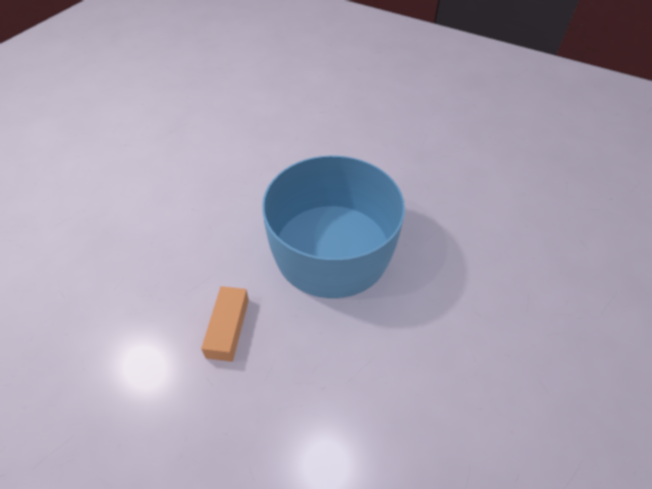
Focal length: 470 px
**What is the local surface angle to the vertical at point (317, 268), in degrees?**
About 1 deg

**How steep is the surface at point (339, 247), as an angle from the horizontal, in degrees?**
About 0 deg

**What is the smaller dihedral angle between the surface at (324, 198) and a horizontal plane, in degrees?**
About 81 deg

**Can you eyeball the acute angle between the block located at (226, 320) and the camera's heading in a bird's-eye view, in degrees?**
About 6 deg

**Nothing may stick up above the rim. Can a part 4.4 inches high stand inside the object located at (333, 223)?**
No

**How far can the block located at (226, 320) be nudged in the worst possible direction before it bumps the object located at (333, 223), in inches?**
About 1.5 inches

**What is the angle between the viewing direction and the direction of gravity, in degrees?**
About 38 deg

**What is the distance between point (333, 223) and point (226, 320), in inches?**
About 6.4 inches

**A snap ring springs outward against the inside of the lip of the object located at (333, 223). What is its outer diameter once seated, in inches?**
About 5.1 inches

